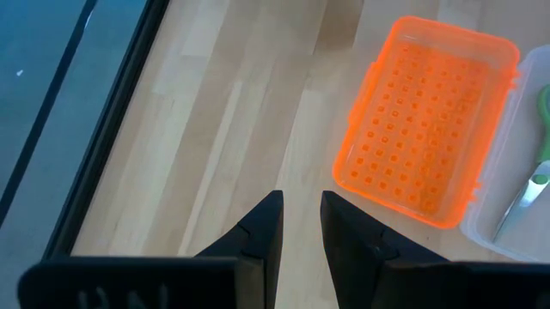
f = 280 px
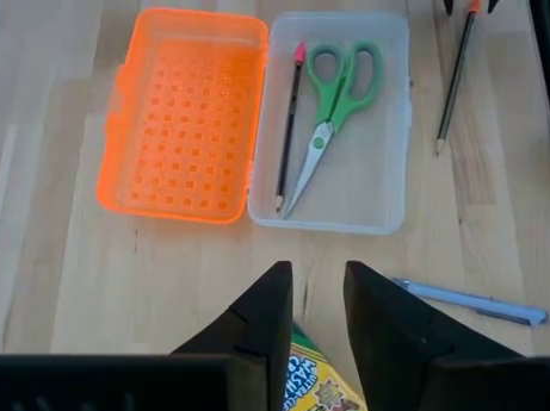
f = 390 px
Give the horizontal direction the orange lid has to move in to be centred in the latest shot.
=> right
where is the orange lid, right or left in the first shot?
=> right
